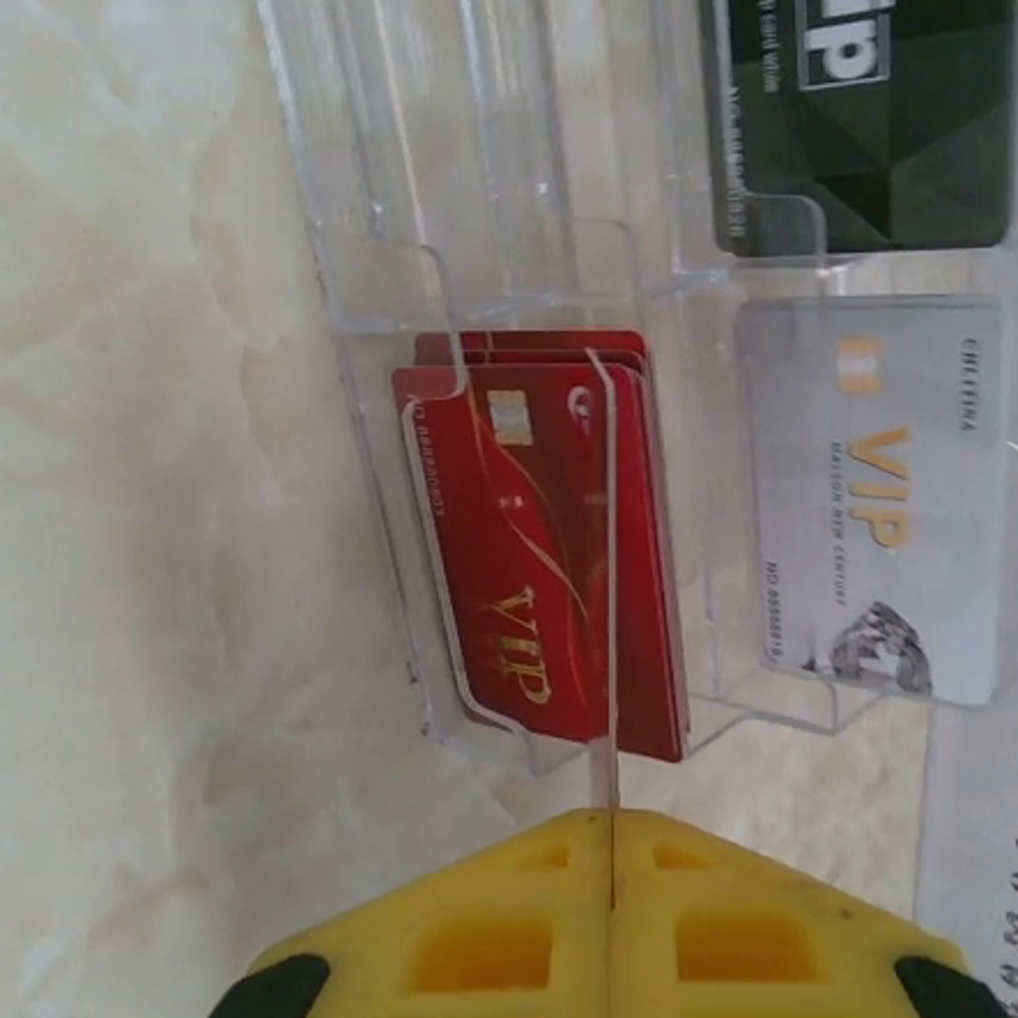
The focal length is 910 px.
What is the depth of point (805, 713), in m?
0.339
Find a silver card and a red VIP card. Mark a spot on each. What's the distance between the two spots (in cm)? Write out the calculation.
Silver card: at (881, 449), depth: about 18.3 cm
Red VIP card: at (499, 538), depth: about 18.1 cm
Gap in the image plane: about 7.9 cm
Depth gap = 18.3 - 18.1 = 0.2 cm
Straight-line distance = sqrt(gap in the image plane^2 + depth gap^2) = sqrt(7.9^2 + 0.2^2) = 7.9 cm
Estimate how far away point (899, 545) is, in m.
0.189
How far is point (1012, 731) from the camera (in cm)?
44.8
